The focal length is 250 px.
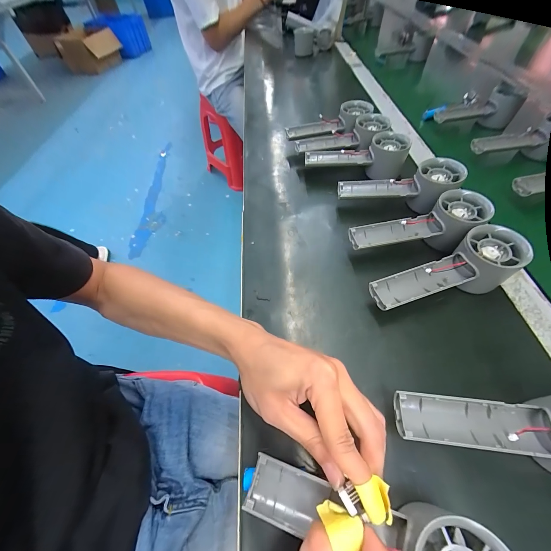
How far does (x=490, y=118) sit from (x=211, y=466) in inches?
30.32

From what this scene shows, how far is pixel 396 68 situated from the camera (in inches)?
28.43

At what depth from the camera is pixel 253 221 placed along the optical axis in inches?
15.03

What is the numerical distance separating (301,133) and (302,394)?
0.440m

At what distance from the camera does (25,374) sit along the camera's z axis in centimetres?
22.3

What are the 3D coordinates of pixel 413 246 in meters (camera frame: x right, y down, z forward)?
(0.183, -0.038, 0.331)

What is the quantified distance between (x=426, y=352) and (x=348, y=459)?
15.3 centimetres

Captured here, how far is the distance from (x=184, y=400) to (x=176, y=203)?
1.294 meters

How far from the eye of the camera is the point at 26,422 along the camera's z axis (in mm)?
222

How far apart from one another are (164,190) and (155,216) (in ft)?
0.676

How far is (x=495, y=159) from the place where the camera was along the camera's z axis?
47.7 centimetres

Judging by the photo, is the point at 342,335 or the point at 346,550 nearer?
the point at 346,550

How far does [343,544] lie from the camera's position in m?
0.138

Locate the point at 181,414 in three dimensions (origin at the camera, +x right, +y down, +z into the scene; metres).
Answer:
(-0.135, 0.198, 0.355)

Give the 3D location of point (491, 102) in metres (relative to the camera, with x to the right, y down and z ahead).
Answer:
(0.409, -0.327, 0.470)

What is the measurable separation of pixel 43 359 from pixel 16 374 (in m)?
0.020

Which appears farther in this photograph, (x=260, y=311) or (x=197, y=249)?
(x=197, y=249)

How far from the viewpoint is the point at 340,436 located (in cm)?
15.8

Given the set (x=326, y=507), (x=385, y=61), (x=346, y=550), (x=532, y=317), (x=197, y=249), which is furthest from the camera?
(x=197, y=249)

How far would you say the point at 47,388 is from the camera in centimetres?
23.4

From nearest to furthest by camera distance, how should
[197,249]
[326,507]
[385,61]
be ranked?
1. [326,507]
2. [385,61]
3. [197,249]

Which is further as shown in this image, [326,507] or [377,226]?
[377,226]

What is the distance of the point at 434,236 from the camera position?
0.305 m
